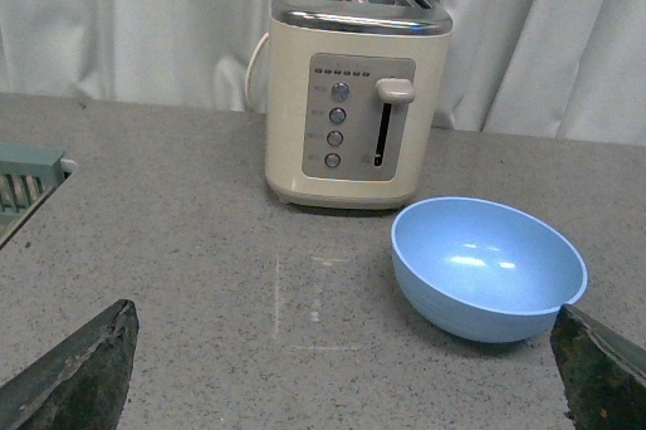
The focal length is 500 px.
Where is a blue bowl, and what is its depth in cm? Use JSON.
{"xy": [483, 268], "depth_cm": 42.1}
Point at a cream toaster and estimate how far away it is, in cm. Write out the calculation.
Position in the image: (357, 42)
Edge pixels: (269, 85), (435, 98)
Apparent size = sqrt((435 - 269)**2 + (98 - 85)**2) = 167 px
Real size ~ 14.4 cm
Distance from the camera = focal length * real size / apparent size = 500 * 14.4 / 167 = 43.1 cm
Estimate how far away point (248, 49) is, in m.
0.675
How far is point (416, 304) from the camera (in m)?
0.355
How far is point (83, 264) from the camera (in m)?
0.413
